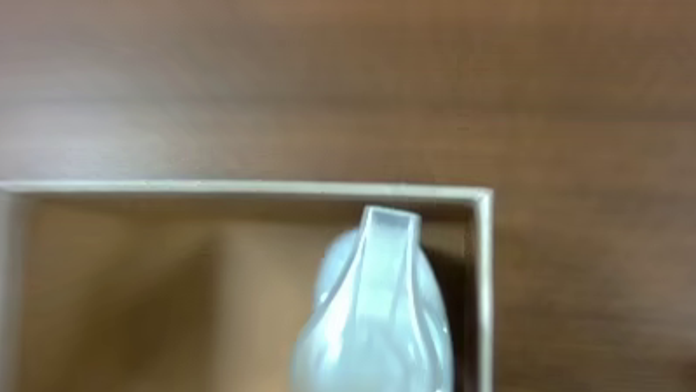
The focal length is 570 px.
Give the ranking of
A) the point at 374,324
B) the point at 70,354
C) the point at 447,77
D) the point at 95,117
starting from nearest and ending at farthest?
the point at 374,324 → the point at 70,354 → the point at 447,77 → the point at 95,117

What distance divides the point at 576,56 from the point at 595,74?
0.014m

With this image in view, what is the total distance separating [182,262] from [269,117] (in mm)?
92

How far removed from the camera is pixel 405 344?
0.130 metres

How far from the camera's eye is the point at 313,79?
31.5 cm

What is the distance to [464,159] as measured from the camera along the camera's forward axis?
0.972 ft

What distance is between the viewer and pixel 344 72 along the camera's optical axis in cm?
31.3

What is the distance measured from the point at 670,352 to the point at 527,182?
4.35 inches

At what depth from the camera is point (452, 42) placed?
306 millimetres

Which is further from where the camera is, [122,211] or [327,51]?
[327,51]

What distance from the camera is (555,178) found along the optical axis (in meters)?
0.288

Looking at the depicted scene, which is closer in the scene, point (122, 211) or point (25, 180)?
point (122, 211)

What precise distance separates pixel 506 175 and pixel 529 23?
82mm

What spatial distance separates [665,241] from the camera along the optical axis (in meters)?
0.275

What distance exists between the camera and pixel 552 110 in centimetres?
29.3

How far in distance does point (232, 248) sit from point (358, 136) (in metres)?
0.090

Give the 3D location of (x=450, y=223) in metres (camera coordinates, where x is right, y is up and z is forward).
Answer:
(0.053, -0.015, 0.291)

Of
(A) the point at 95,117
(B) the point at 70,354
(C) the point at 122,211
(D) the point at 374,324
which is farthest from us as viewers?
(A) the point at 95,117

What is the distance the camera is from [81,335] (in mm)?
264

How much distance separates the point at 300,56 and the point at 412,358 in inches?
8.75

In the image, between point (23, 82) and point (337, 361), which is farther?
point (23, 82)

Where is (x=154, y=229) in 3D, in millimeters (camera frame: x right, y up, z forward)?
(-104, -18, 310)

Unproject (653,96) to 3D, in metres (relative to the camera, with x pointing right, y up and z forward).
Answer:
(0.157, 0.051, 0.287)
